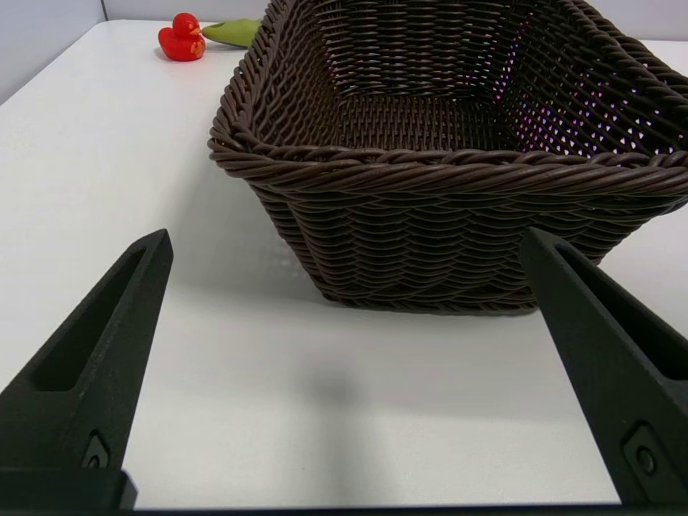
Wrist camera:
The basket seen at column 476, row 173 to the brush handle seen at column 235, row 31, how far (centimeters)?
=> 43.8
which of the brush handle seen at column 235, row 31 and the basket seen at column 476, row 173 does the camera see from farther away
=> brush handle
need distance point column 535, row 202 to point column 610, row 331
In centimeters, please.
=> 9.0
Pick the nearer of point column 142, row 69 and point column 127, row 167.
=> point column 127, row 167
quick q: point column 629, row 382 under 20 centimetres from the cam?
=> yes
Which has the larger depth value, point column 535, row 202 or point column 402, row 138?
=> point column 402, row 138
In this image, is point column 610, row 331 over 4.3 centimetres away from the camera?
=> yes
